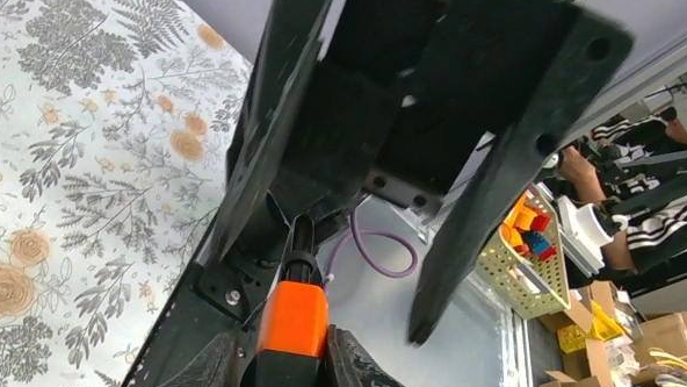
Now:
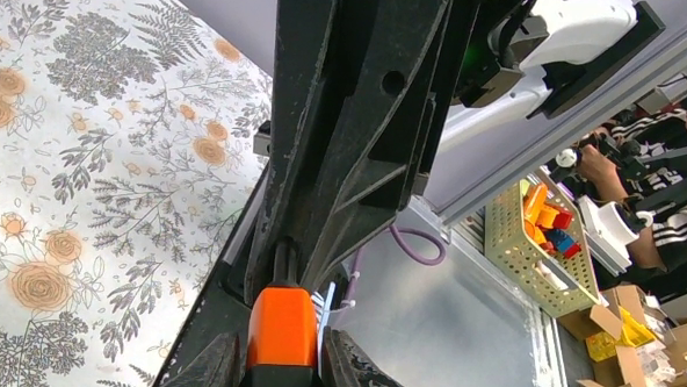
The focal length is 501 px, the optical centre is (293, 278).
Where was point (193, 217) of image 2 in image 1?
[166, 217]
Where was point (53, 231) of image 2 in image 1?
[20, 231]
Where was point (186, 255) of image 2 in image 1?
[157, 256]
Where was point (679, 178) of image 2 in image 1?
[656, 183]
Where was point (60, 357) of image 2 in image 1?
[23, 364]
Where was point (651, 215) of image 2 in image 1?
[626, 219]
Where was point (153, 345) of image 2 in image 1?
[120, 351]
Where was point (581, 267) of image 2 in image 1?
[555, 271]
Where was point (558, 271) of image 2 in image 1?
[531, 275]
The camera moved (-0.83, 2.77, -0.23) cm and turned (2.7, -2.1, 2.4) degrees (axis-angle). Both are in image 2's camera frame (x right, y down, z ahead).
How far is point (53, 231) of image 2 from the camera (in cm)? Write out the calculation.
Same point in image 1: (20, 231)
Lens distortion: small
Corrected for the turn = (20, 231) rotated by (-2.7, 2.1, -2.4) degrees = (43, 266)
Parallax in y = 266 - 231 = 35 px
Pixels from centre = 266 - 278 = -12 px
Depth = (focal length * move down - pixels from centre * move ahead) / parallax = (501 * 2.77 - (-12) * (-0.23)) / 35 = (1387.77 - 2.76) / 35 = 1385.01 / 35 = 39.6 cm
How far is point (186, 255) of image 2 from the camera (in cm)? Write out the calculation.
Same point in image 1: (157, 256)
Lens distortion: small
Corrected for the turn = (157, 256) rotated by (-2.7, 2.1, -2.4) degrees = (176, 285)
Parallax in y = 285 - 255 = 30 px
Pixels from centre = 285 - 278 = 7 px
Depth = (focal length * move down - pixels from centre * move ahead) / parallax = (501 * 2.77 - 7 * (-0.23)) / 30 = (1387.77 - (-1.61)) / 30 = 1389.38 / 30 = 46.3 cm
